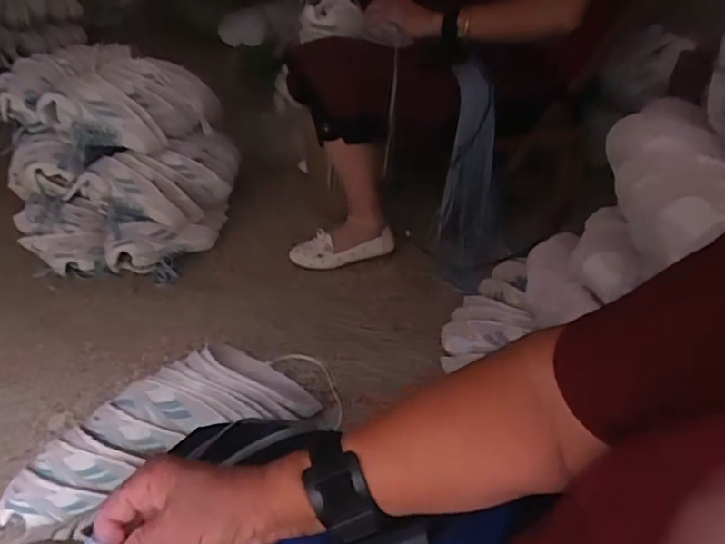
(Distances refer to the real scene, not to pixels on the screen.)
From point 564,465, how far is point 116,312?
1.041 m

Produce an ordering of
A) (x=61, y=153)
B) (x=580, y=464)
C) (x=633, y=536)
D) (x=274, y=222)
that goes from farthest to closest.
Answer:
(x=274, y=222)
(x=61, y=153)
(x=580, y=464)
(x=633, y=536)

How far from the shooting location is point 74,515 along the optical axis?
72.4 centimetres

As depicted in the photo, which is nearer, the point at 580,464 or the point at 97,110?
the point at 580,464

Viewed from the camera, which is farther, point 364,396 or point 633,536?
point 364,396

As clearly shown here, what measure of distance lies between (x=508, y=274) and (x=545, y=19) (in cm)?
46.4

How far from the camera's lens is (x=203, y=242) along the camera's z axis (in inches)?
49.70

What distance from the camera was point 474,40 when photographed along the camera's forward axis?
3.089ft

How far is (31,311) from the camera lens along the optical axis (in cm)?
115.6

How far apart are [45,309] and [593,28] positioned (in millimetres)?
1300

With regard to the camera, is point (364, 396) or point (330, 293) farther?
point (330, 293)

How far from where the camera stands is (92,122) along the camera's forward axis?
1.129 meters

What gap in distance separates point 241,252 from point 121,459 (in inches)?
24.44

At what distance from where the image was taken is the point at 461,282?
120.7 centimetres

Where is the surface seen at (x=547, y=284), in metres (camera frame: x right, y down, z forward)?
(0.278, 0.020, 0.829)

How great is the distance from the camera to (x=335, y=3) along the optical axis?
1134mm

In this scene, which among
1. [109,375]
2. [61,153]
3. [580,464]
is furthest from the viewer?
[61,153]

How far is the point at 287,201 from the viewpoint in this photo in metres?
1.423

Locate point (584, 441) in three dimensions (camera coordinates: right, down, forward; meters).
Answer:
(0.126, 0.096, 0.309)

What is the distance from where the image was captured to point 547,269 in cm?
83.3

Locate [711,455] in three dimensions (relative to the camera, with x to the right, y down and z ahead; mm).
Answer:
(127, 67, 200)

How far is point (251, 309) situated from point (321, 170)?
1.480 ft

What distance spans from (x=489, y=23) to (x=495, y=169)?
1.102 feet
